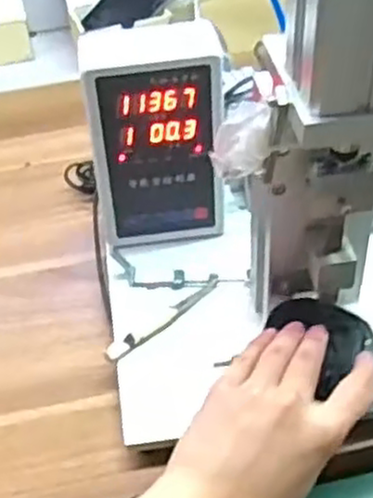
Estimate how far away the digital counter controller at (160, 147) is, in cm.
61.8
